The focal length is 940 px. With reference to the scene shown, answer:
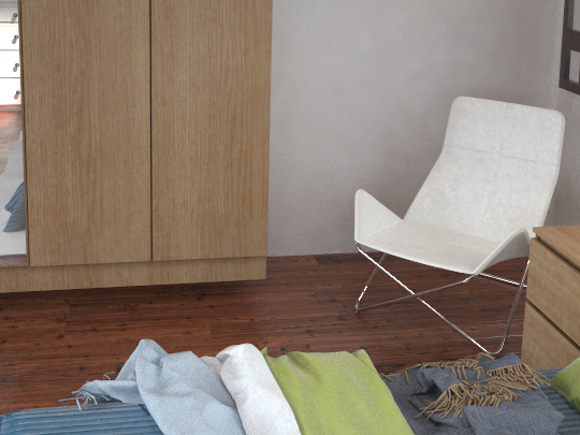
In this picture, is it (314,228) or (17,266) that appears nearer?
(17,266)

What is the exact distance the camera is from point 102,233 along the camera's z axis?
3.50 meters

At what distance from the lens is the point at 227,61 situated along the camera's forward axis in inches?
133

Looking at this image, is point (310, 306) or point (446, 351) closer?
point (446, 351)

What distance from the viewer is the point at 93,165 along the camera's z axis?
11.2ft

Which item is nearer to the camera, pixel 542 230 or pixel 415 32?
pixel 542 230

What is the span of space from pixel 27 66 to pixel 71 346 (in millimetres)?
998

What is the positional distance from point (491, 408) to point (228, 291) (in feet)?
6.26

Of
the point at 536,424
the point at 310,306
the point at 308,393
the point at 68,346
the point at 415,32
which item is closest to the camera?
the point at 536,424

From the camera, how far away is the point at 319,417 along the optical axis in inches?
87.0

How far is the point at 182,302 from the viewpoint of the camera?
379cm

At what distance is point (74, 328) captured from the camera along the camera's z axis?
354 centimetres

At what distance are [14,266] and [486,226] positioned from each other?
1814 mm

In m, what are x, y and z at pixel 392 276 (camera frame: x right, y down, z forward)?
(0.38, 0.21, 3.48)

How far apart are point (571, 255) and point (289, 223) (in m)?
1.64

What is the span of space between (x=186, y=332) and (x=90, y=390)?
1070mm

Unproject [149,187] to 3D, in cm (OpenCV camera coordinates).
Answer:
(-52, -11, 348)

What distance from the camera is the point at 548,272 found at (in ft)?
9.96

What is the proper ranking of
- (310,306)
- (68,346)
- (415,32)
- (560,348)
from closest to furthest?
(560,348), (68,346), (310,306), (415,32)

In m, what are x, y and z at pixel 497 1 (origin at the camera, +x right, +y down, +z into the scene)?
(0.94, -0.97, 4.12)

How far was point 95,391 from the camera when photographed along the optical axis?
8.08 feet

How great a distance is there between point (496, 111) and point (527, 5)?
27.4 inches

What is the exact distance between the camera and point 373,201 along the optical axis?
369cm
